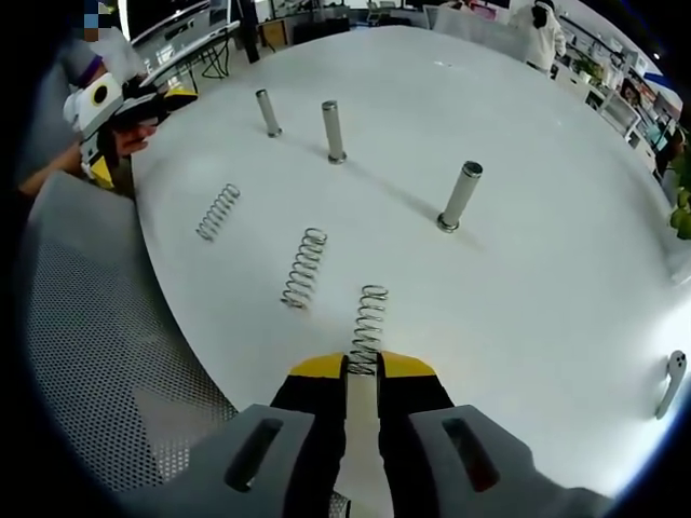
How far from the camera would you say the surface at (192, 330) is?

0.132 metres

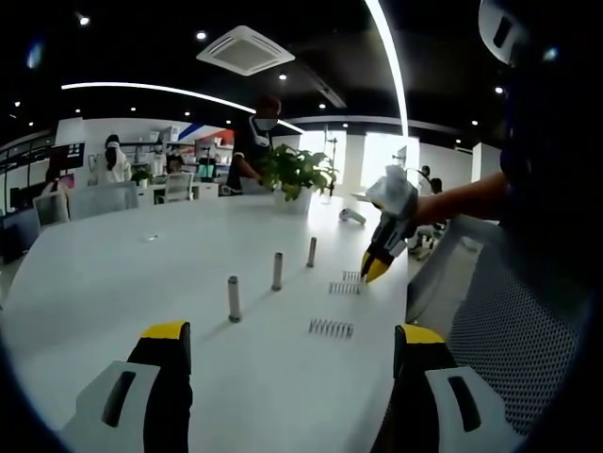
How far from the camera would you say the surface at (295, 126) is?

5.299 metres

